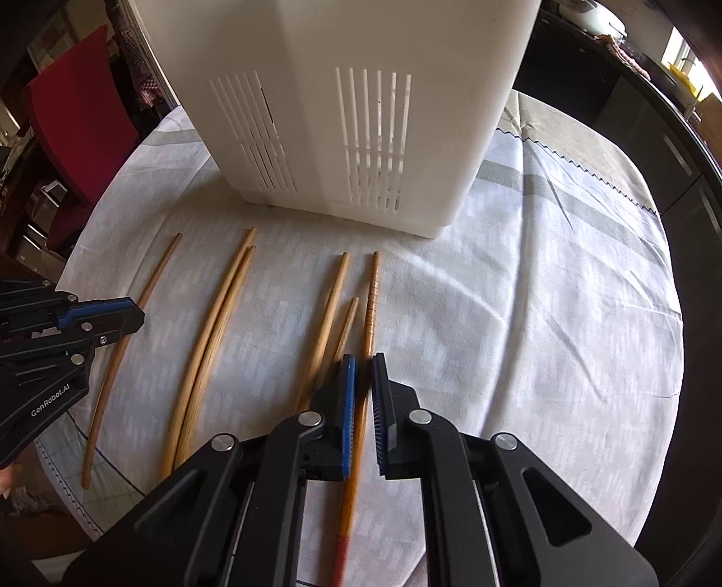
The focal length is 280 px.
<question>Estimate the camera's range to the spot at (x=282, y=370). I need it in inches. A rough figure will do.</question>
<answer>5</answer>
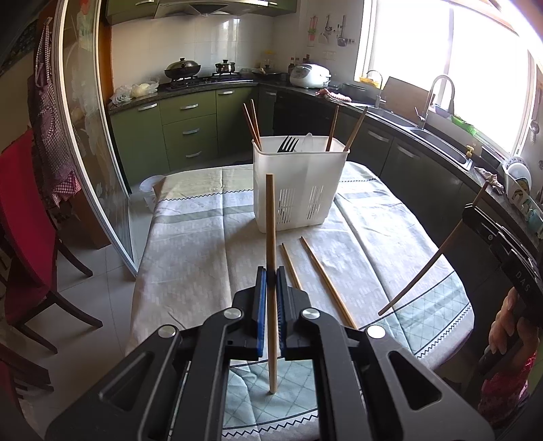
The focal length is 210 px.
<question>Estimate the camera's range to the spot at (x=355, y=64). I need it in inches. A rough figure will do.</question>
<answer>50</answer>
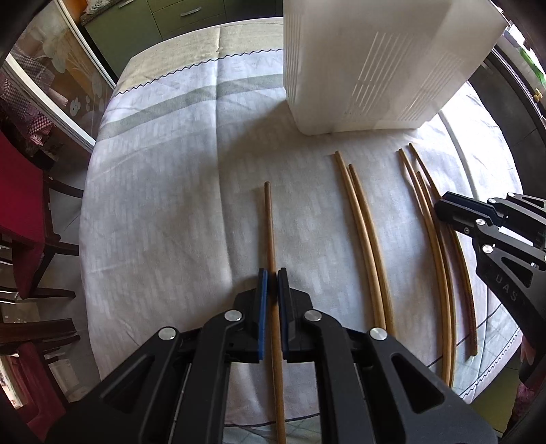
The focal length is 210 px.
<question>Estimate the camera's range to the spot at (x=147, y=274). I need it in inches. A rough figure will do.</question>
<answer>5</answer>
